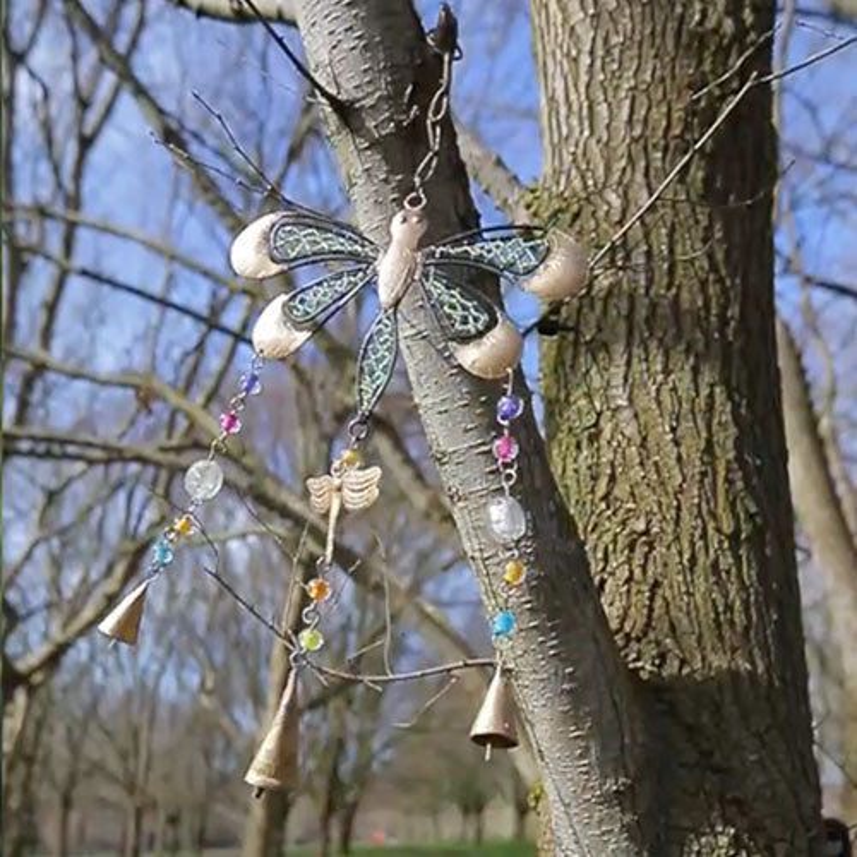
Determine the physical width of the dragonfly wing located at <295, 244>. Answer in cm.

2.4 cm

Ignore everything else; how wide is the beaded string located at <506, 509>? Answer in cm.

1.5 cm

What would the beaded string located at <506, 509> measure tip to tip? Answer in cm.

12.3 cm

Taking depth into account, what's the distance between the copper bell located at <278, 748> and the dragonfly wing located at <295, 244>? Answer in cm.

21.9 cm

